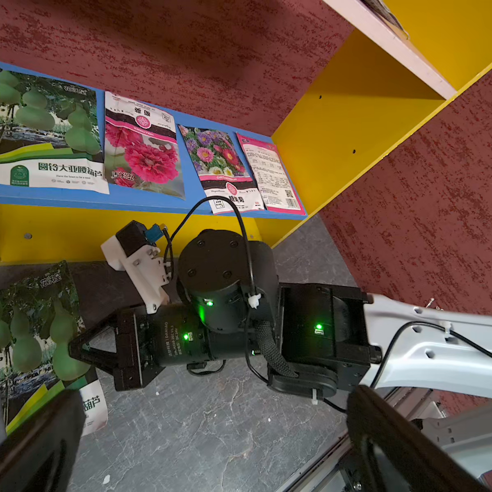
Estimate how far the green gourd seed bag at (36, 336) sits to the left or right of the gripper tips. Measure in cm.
Left 22.0 cm.
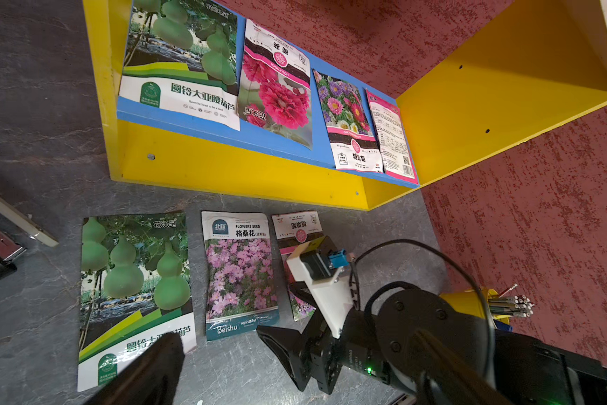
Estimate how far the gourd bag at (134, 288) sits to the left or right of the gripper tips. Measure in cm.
Left 19.4 cm.
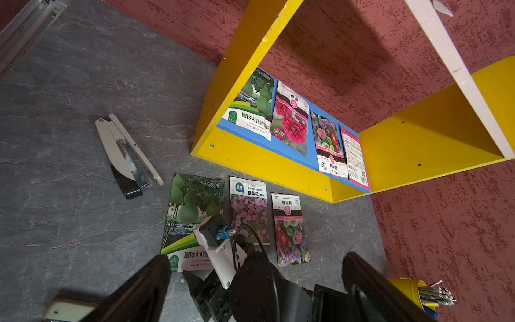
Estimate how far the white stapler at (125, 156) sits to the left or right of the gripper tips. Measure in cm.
Left 23.3 cm.
